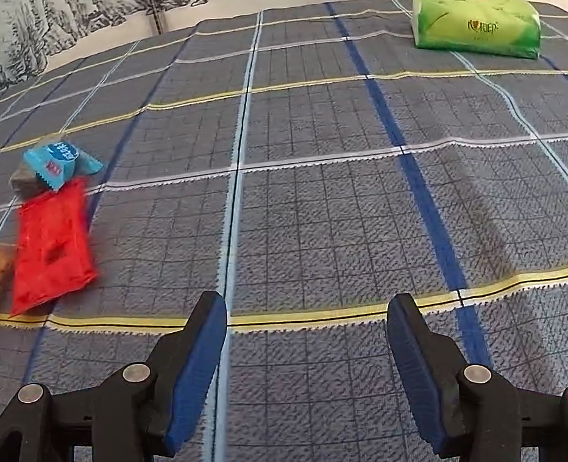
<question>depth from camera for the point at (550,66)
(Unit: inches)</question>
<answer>11 inches.</answer>
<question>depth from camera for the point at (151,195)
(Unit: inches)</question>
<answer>9 inches.</answer>
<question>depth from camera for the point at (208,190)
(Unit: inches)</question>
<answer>9 inches.</answer>
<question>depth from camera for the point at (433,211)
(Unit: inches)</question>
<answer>7 inches.</answer>
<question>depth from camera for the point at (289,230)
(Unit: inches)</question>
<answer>8 inches.</answer>
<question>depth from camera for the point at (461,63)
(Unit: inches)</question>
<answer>12 inches.</answer>
